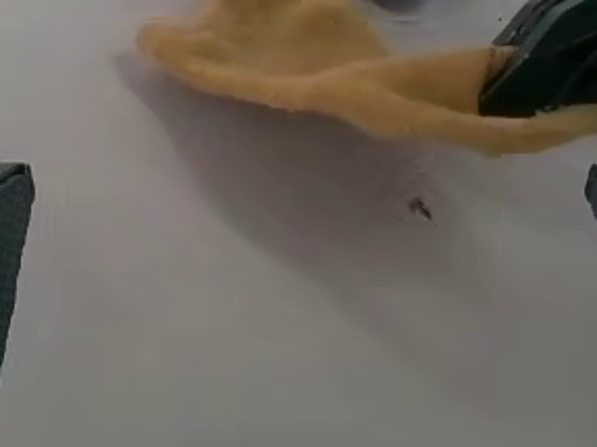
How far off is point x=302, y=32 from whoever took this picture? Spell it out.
two hundred seventy-five millimetres
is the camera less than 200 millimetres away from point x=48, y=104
nope
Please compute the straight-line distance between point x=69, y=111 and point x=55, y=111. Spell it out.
four millimetres
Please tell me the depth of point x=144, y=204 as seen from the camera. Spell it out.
two hundred twenty-nine millimetres
